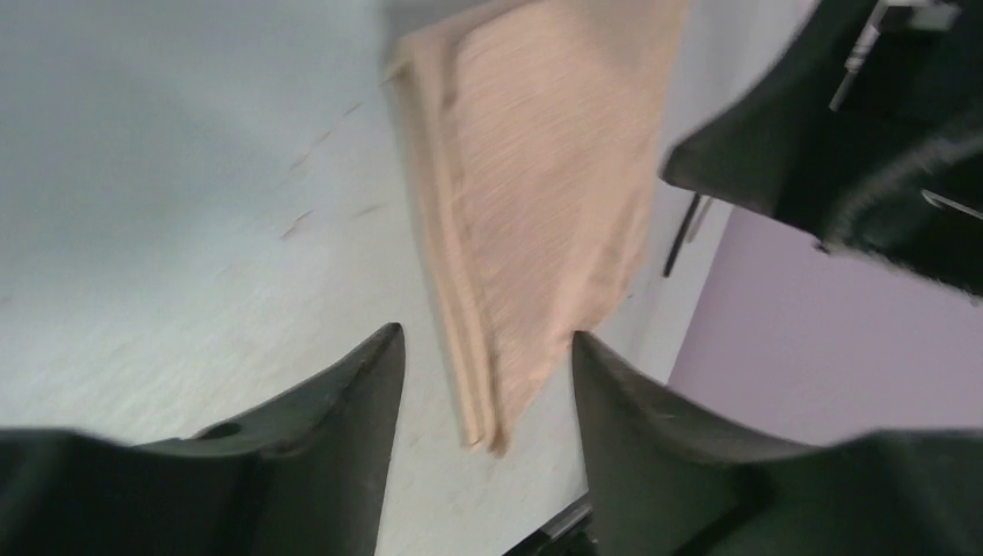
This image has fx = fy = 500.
For alignment with the cloth at (533, 78), the direction of travel is right.
Only counting the approach direction, the cloth at (533, 78) is forward of the fingertip plane by 151 millimeters.
